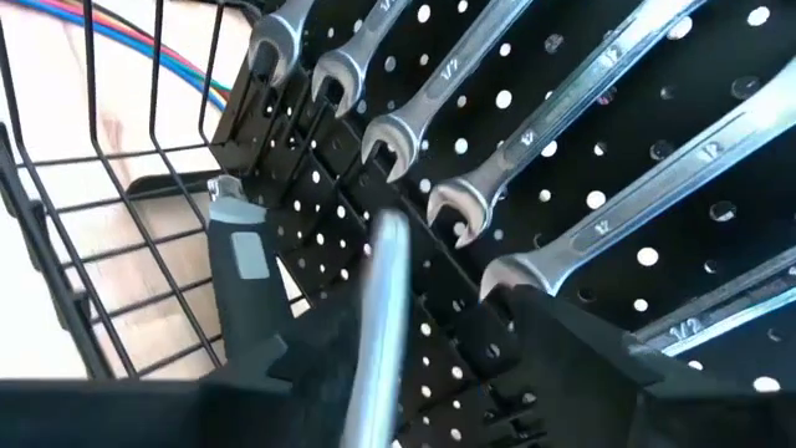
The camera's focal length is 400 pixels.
The picture puts the black-handled knife at pixel (239, 269) at a depth of 19.2 centimeters.
With the gripper as reference, the black-handled knife at pixel (239, 269) sits to the left.
